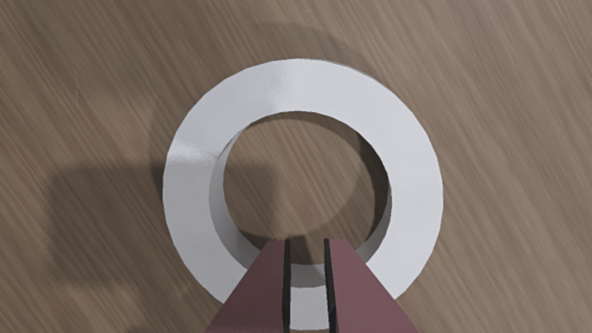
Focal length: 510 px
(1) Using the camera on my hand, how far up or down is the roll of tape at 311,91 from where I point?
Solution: Go 4.0 cm up.
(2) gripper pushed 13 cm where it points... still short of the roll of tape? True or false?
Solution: False
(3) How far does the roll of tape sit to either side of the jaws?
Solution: Should be 0.2 cm right.
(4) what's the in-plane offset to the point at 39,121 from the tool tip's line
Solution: 12.5 cm left and 1.6 cm up, then it's aligned.
